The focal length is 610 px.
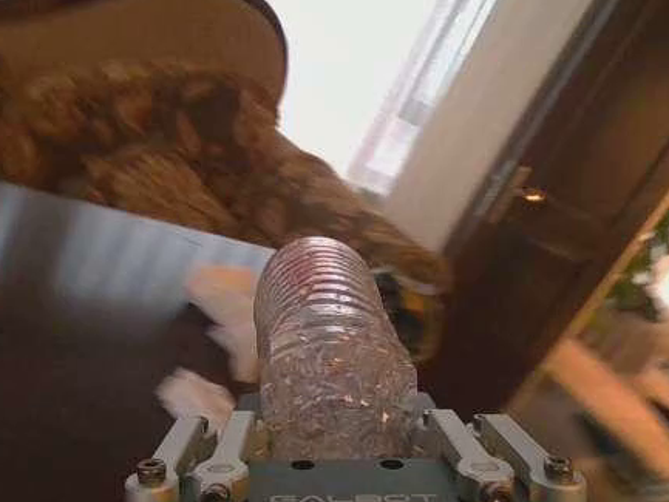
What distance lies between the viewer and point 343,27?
2.744 metres

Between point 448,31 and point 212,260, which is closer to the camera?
point 212,260

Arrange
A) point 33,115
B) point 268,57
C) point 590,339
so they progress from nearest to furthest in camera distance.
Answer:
1. point 33,115
2. point 268,57
3. point 590,339

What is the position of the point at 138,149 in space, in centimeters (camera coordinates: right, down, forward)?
(-50.0, -25.9, 152.7)

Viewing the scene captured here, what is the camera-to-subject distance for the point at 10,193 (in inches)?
20.20

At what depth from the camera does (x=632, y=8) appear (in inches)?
83.86

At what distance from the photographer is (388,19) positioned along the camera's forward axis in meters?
2.844

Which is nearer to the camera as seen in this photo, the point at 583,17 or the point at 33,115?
the point at 33,115

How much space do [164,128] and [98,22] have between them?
1.161 ft

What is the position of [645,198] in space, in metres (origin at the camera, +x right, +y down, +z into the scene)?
(1.274, -0.215, 2.565)

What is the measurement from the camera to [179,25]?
1713mm

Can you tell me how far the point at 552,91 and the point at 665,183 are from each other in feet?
2.420

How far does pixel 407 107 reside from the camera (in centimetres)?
320.0

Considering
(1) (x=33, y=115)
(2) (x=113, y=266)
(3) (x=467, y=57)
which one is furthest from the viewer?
(3) (x=467, y=57)

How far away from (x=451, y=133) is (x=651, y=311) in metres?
2.261

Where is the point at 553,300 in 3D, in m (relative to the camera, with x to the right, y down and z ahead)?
(0.944, 0.215, 2.669)

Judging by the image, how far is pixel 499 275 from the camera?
2478 mm

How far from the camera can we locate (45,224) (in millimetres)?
497

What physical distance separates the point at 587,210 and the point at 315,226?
4.697 ft

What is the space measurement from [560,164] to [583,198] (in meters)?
0.216

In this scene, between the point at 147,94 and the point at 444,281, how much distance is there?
2.926ft

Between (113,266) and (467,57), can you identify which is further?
(467,57)

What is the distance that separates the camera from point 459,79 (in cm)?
254.3
